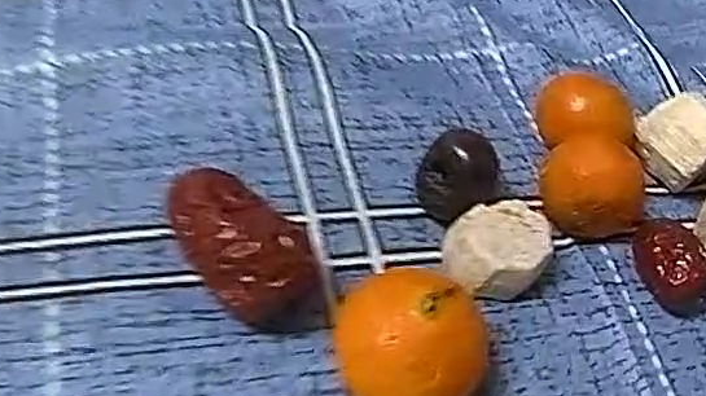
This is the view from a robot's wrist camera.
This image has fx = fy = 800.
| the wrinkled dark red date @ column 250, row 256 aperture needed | 2.4 centimeters. |
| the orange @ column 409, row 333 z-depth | 16.7 centimeters. |
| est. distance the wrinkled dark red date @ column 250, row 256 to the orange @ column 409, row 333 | 4.1 centimeters. |
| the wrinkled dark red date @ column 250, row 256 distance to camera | 18.3 centimeters. |
